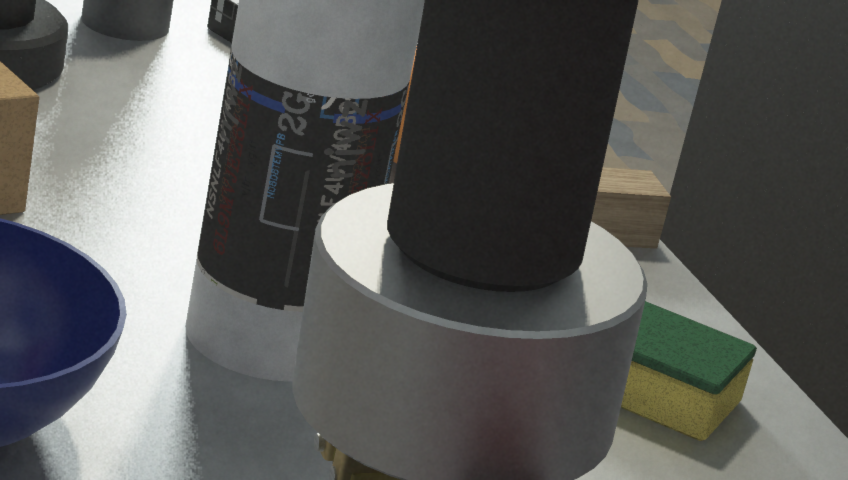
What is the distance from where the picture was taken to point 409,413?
439 millimetres

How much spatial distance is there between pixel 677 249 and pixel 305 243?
796 mm

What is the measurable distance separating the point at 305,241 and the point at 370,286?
2.016 ft

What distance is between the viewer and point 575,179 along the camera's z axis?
436 mm

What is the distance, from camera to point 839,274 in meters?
1.586

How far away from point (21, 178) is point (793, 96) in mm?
682

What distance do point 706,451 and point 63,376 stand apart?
1.142 feet

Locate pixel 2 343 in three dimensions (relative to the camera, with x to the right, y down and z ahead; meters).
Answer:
(-0.201, 0.049, 1.038)

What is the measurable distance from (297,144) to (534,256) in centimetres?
59.5

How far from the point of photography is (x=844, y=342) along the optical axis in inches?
62.21

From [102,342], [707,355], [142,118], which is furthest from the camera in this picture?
[142,118]

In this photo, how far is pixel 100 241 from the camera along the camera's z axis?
3.876 feet

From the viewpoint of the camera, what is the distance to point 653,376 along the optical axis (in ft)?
3.641

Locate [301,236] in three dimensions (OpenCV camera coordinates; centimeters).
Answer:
(-5.9, -0.2, 104.8)

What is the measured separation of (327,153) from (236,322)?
0.103m

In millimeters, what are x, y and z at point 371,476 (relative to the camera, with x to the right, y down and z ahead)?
(-13, 57, 521)

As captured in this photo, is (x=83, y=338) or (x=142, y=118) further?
(x=142, y=118)

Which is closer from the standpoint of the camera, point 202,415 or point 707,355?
point 202,415

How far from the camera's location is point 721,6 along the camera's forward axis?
1738 mm

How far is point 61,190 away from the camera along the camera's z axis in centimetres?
122.8

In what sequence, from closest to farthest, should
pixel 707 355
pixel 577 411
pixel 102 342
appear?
pixel 577 411
pixel 102 342
pixel 707 355

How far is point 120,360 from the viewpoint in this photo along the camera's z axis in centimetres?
107.2

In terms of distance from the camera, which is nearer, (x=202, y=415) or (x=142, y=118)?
(x=202, y=415)
